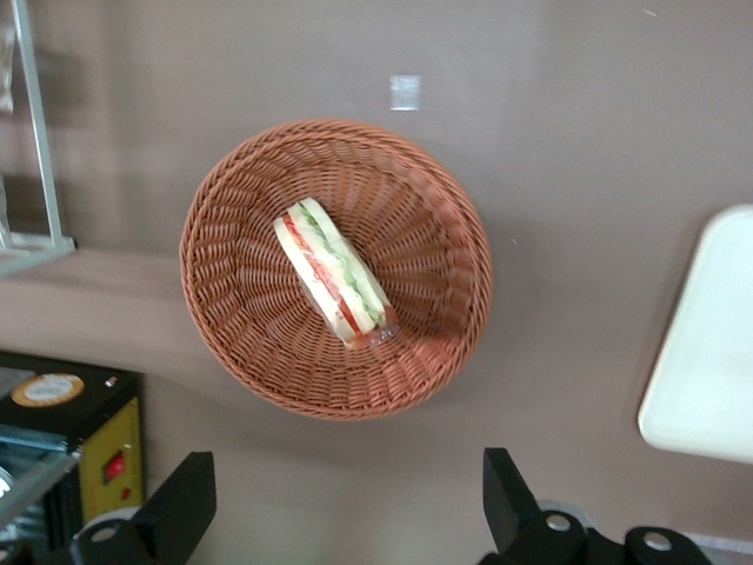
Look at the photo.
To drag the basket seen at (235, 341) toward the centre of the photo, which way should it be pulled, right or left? right
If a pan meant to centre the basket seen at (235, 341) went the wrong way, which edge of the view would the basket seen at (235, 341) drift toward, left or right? left
